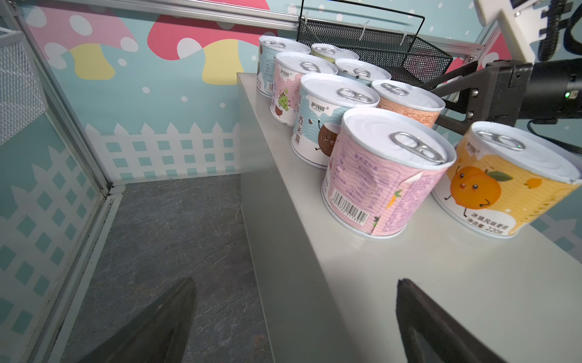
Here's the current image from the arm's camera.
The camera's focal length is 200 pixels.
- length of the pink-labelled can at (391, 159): 3.8 inches
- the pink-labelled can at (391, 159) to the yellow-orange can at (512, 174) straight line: 3.8 inches
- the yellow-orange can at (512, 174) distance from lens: 5.3 inches
